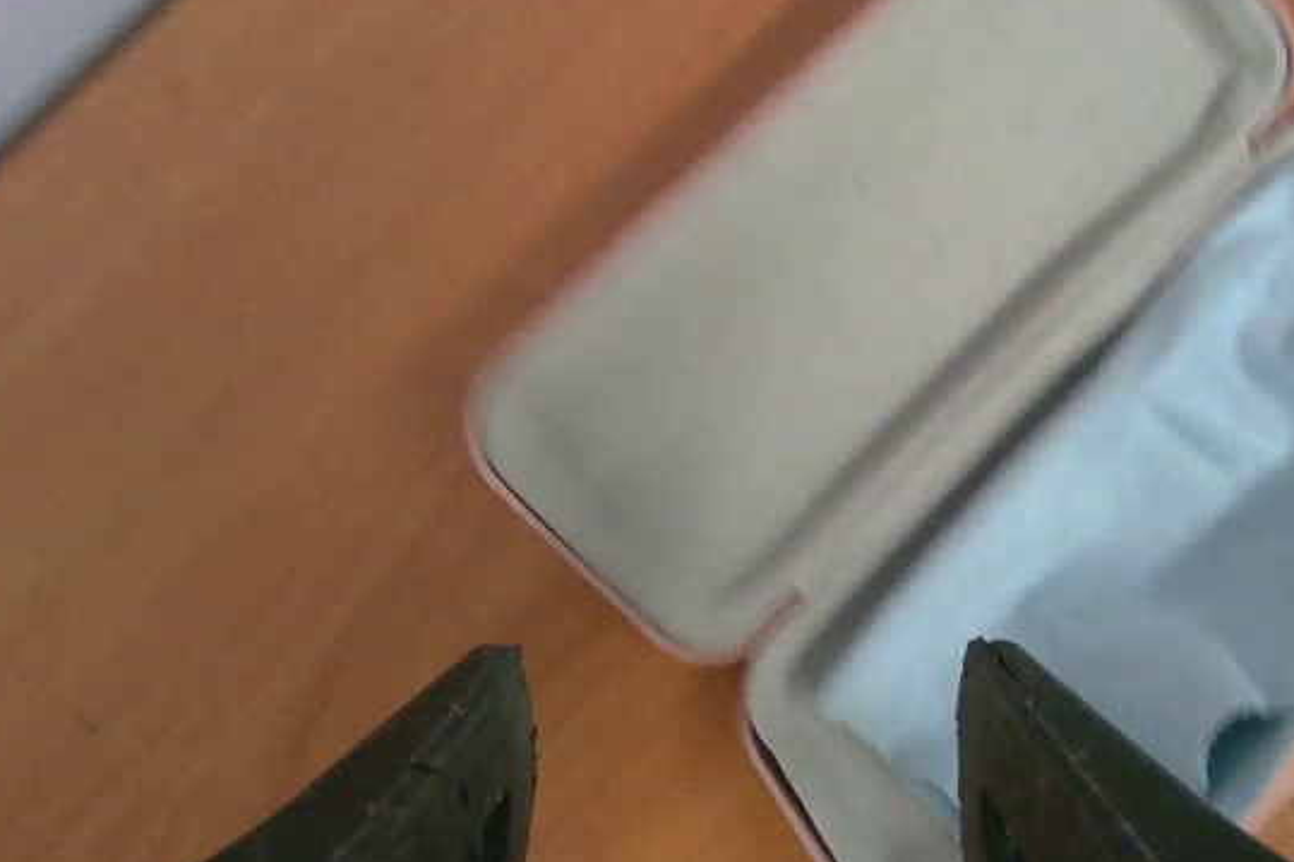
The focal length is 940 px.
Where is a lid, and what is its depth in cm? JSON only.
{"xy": [1076, 49], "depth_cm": 17.9}
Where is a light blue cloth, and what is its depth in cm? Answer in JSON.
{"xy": [1256, 493], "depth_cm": 15.2}
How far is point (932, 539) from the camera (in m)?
0.164
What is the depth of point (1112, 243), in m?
0.176
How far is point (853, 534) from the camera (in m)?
0.171
